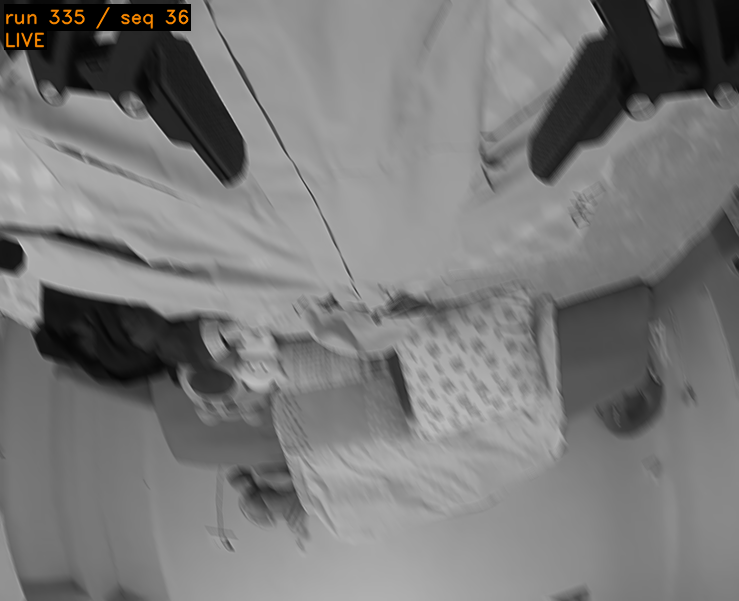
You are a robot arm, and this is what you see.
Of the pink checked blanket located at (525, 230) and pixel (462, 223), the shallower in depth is pixel (462, 223).
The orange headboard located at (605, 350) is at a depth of 1.001m.
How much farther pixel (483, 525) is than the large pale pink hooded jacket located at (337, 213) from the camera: 0.687m.
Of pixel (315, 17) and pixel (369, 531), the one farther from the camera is pixel (369, 531).
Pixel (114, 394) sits 1.093m from the camera.
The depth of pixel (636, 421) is 1.130m.
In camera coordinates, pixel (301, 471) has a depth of 1.188m.
